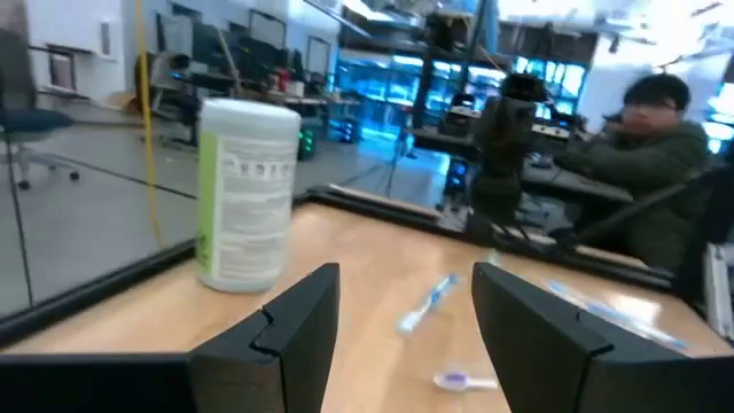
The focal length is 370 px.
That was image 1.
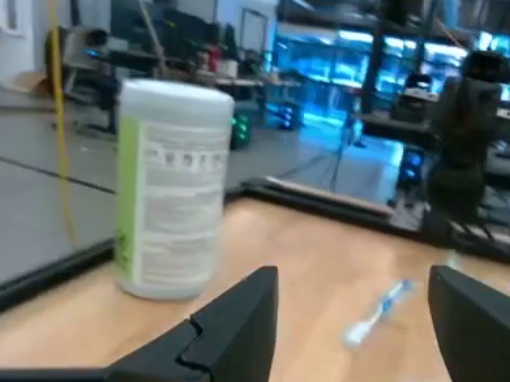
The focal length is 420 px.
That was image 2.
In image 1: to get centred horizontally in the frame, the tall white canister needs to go right.
